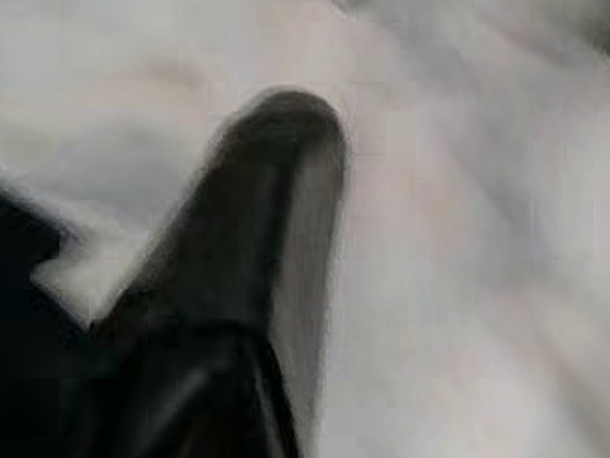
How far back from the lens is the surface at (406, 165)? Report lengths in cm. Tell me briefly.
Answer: Maybe 88.1 cm.
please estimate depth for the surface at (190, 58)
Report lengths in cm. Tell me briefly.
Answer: 91.3 cm.
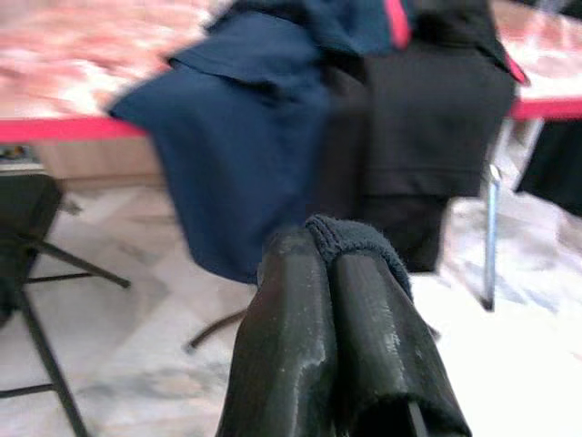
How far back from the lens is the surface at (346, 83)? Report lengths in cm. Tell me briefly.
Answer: Maybe 29.0 cm.
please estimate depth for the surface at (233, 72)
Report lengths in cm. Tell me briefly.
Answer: 27.0 cm.
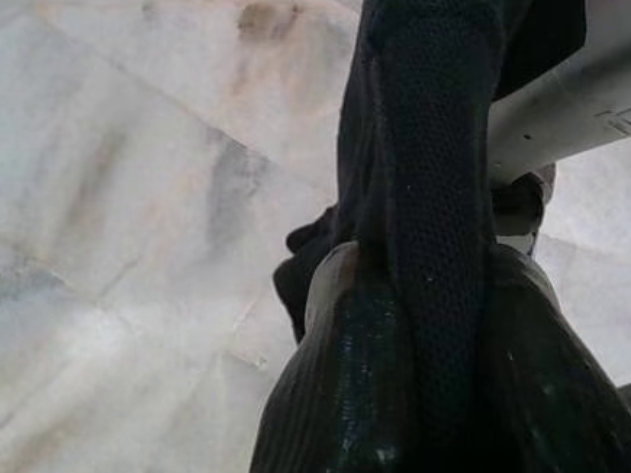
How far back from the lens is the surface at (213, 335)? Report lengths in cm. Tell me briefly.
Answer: Maybe 84.6 cm.
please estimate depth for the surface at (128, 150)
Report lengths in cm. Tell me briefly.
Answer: 95.2 cm.
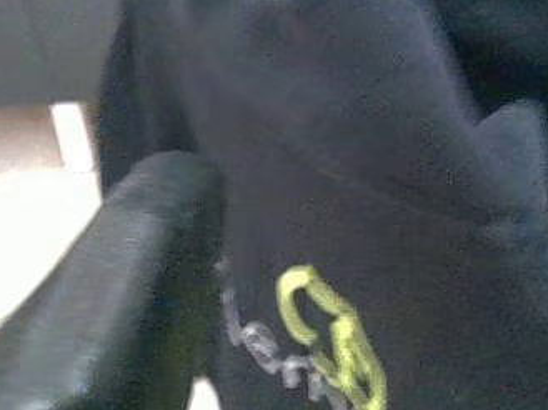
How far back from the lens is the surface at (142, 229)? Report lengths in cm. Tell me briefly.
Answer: Maybe 7.3 cm.
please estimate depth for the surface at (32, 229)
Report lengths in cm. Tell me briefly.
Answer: 109.3 cm.
